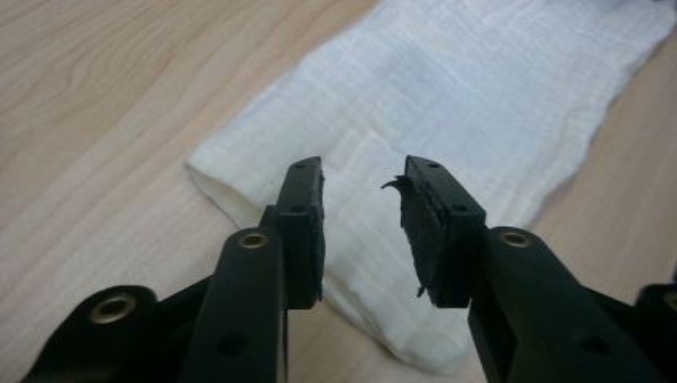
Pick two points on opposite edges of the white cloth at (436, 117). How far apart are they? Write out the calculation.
Actual size ~ 14.4 cm
Edges: (322, 46), (552, 190)
Size in the image = sqrt((552 - 322)**2 + (190 - 46)**2) = 271 px
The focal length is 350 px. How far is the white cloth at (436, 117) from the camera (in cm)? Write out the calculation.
Depth = focal length * actual size / size in the image = 350 * 14.4 / 271 = 18.6 cm
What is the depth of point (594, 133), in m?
0.19
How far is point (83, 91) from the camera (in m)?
0.17
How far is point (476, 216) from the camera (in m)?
0.07
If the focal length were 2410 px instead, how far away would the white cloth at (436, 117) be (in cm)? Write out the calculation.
Depth = focal length * actual size / size in the image = 2410 * 14.4 / 271 = 128.1 cm
